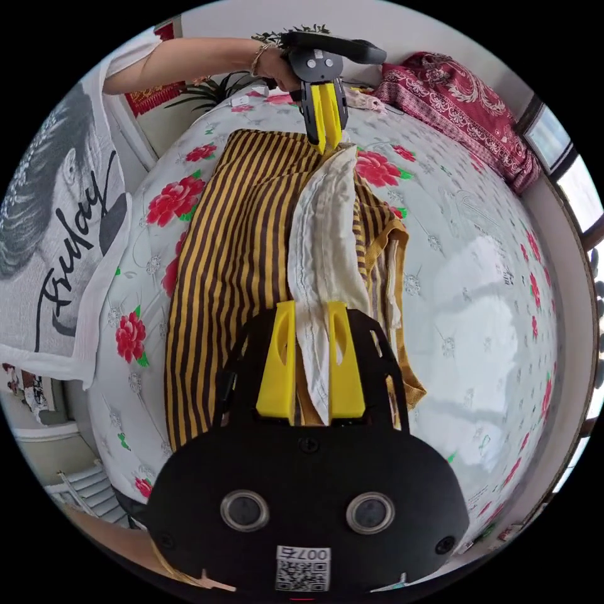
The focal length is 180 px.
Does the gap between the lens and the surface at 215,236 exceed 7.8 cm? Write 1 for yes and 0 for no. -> 1
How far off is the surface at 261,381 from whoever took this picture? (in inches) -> Around 2.8 in.
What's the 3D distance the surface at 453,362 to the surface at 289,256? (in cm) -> The distance is about 26.7 cm.
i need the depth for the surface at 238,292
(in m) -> 0.171 m, roughly.
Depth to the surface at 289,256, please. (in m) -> It's roughly 0.163 m from the lens.
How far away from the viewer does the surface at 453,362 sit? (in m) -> 0.194 m from the camera.
